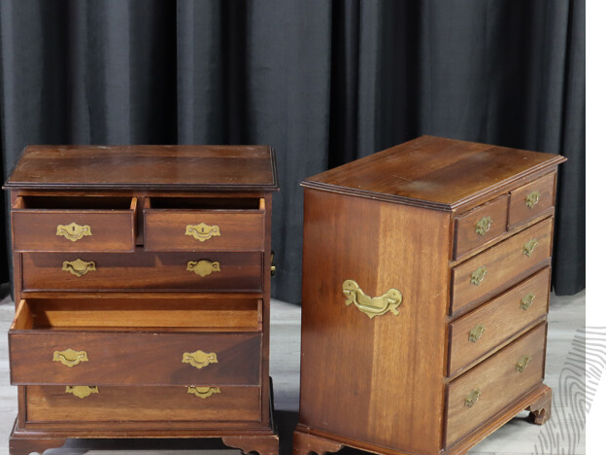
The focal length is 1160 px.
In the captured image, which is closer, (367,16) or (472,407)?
(472,407)

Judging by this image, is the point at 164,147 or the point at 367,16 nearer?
the point at 164,147

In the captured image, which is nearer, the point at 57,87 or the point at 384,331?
the point at 384,331

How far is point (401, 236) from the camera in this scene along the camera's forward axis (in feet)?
7.12

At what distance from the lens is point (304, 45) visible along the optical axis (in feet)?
10.0

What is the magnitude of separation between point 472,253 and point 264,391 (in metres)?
0.51

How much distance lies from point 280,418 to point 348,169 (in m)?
0.64

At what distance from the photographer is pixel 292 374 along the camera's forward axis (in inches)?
112

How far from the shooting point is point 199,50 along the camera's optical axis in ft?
9.98

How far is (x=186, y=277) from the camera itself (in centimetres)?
232

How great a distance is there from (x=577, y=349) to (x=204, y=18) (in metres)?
1.29

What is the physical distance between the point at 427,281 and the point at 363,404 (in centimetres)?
31

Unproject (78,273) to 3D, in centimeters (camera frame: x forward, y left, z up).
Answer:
(231, 45, -9)

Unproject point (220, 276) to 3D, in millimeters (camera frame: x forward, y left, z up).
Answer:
(2318, 164, -98)

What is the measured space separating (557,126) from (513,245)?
93cm

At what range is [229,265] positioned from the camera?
2310mm

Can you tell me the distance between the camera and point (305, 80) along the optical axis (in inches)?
121

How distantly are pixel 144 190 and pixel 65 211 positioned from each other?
6.2 inches

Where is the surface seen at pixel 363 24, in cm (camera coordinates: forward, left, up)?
(306, -16, 53)

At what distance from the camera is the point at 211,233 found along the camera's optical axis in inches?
87.3

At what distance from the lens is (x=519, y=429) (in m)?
2.58
